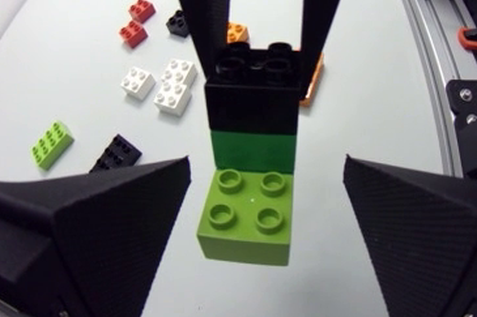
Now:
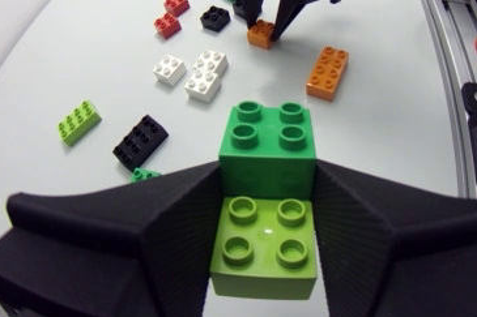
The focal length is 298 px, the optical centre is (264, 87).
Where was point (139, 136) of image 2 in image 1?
[111, 158]
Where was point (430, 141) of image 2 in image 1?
[415, 143]
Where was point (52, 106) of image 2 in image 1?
[25, 130]
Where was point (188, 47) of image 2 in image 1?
[156, 57]
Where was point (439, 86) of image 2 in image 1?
[422, 84]
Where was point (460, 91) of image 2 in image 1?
[445, 89]
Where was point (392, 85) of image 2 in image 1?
[372, 85]
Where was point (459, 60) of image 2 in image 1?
[441, 54]
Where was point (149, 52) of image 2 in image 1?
[116, 64]
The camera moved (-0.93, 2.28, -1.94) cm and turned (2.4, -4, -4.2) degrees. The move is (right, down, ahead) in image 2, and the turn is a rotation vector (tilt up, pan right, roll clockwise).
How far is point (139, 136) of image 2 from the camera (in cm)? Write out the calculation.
In image 1: (111, 158)
Lens distortion: too large to triangulate
Depth by eye ≈ 31.3 cm
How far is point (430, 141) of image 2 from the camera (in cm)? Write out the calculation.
In image 1: (415, 143)
Lens distortion: too large to triangulate
Depth by eye ≈ 28.0 cm
